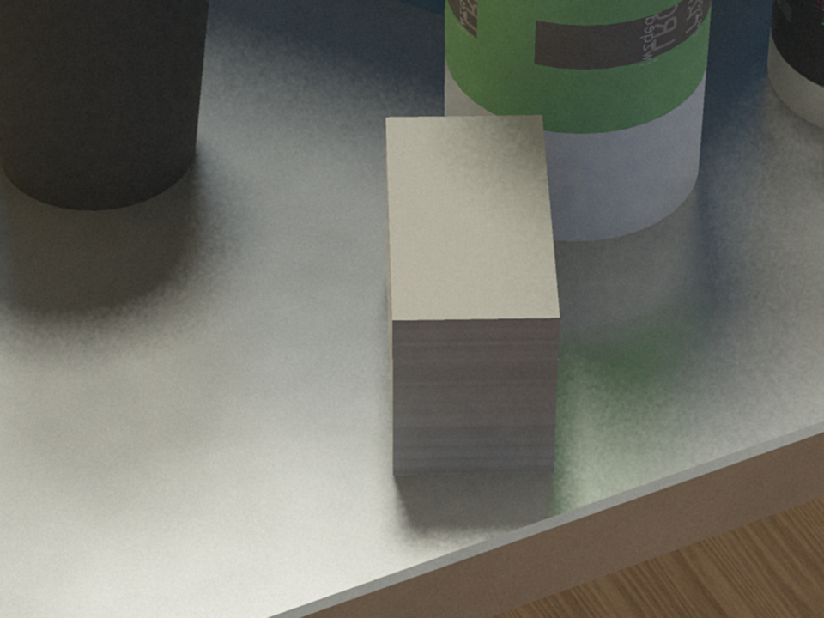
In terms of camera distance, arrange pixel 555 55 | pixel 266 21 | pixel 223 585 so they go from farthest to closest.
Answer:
pixel 266 21 → pixel 555 55 → pixel 223 585

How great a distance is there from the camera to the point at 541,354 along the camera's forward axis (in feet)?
2.90

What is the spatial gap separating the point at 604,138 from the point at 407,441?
0.376 ft

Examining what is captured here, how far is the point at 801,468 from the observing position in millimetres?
933

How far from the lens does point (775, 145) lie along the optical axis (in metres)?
1.02

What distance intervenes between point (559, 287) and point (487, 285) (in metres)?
0.09

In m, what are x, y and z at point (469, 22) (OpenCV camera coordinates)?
(0.016, -0.080, 0.952)

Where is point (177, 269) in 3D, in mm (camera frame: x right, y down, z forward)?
(-67, -11, 974)

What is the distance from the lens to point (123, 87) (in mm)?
959

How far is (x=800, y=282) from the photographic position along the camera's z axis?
38.20 inches

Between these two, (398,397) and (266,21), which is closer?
(398,397)

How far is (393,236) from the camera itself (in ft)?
2.95

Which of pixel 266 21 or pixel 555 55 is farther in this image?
pixel 266 21

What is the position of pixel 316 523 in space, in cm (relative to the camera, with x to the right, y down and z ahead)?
(-2.5, 5.7, 89.8)

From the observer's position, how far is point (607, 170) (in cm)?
96.7

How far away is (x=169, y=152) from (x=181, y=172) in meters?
0.01

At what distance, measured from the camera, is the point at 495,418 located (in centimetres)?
89.8

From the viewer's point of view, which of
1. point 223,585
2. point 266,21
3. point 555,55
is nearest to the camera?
point 223,585

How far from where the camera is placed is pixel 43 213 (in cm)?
99.3

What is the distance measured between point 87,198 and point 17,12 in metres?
0.07

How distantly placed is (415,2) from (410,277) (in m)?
0.20

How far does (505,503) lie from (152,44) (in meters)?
0.17

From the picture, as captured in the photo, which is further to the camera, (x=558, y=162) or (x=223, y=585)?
(x=558, y=162)
